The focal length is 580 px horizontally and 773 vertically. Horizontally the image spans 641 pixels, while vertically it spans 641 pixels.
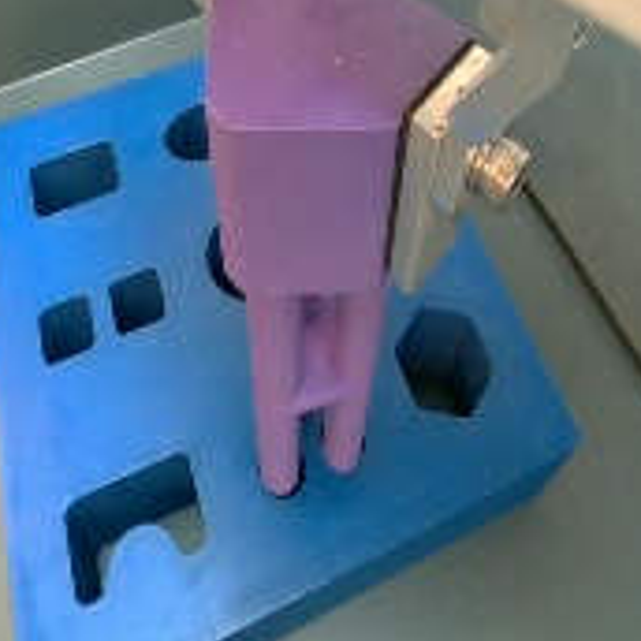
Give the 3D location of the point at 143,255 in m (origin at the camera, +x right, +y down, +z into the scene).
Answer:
(-0.086, -0.024, 0.280)

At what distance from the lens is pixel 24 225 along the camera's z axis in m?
0.282

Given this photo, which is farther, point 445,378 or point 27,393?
point 445,378

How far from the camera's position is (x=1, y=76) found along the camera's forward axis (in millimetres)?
387

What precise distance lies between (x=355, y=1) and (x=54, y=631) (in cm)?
19.5

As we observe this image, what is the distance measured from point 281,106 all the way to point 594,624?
0.821 ft

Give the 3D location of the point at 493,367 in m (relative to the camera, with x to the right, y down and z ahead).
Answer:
(0.078, 0.015, 0.267)

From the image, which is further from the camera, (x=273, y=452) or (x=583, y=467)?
(x=583, y=467)

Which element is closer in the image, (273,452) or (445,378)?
(273,452)

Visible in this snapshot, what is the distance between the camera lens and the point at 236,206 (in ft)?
0.408

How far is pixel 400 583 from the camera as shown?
0.911 ft

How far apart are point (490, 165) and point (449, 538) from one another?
0.190 metres

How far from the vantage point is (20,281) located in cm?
27.0

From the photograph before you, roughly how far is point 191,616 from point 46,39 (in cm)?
31.8

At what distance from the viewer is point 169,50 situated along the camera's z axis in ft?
1.359

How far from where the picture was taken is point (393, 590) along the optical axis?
0.276 metres

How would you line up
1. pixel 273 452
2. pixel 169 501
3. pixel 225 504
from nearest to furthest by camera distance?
pixel 273 452, pixel 225 504, pixel 169 501

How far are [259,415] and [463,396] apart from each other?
0.139 meters

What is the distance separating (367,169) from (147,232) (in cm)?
19.2

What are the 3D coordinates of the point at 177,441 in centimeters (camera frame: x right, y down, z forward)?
(-6.0, 3.8, 24.4)

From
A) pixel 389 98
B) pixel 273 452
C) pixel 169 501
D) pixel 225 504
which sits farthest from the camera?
pixel 169 501

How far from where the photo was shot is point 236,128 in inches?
4.30

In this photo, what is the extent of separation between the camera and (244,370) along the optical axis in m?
0.258
